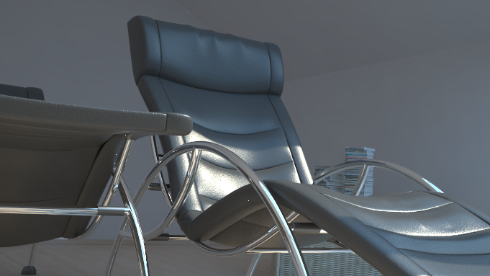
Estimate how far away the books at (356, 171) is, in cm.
378.7
